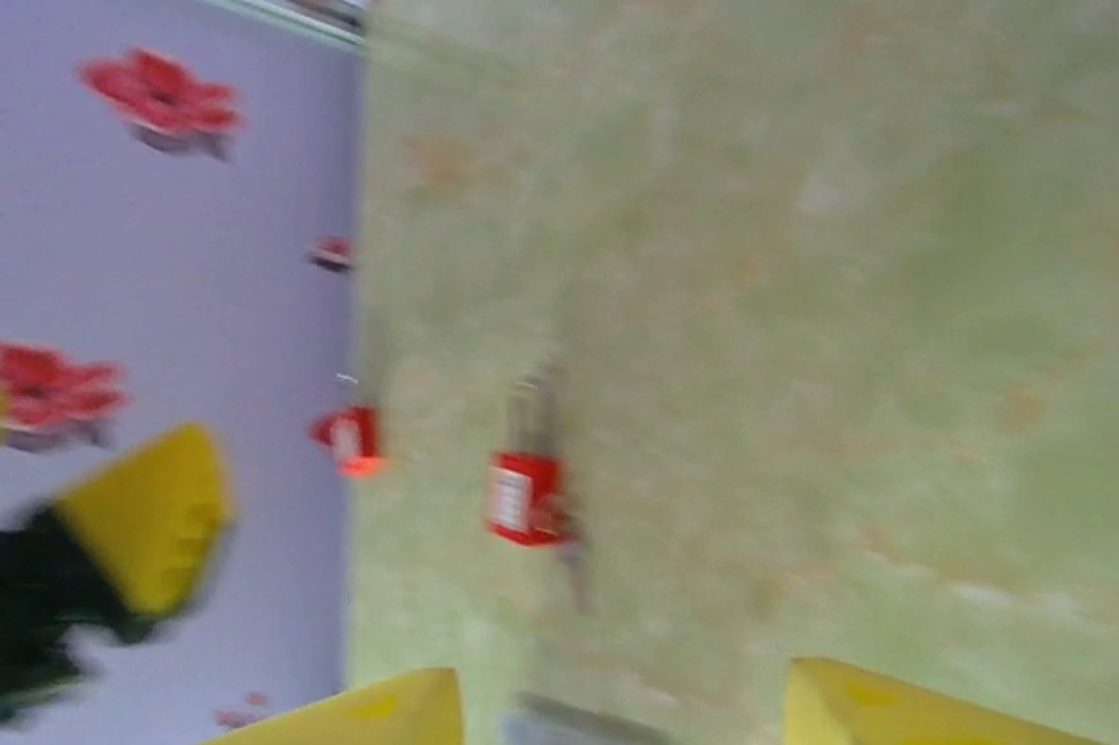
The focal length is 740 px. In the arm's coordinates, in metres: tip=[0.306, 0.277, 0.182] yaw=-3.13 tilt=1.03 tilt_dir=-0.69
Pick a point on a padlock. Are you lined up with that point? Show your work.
Padlock: at (525, 470)
Where the gripper would land if lowered vertically: (1114, 593)
Error right in the picture ≈ -0.256 m
Error up in the picture ≈ 0.051 m
Picture right, in the arm's axes = (cos(yaw), sin(yaw)) = (cos(-3.13), sin(-3.13)) = (-1.000, -0.012)
Picture up, in the arm's axes = (-sin(yaw), cos(yaw)) = (0.012, -1.000)
Move = error right × picture right + error up × picture up = -0.256 × (-1.000, -0.012) + 0.051 × (0.012, -1.000) = (0.257, -0.048) m
New position = tip + move = (0.306, 0.277) + (0.257, -0.048) = (0.563, 0.229) m
Distance to move = √(0.257² + (-0.048)²) = 0.261 m
Lined up (within 0.02 m)? 0.261 ≥ 0.02, so no
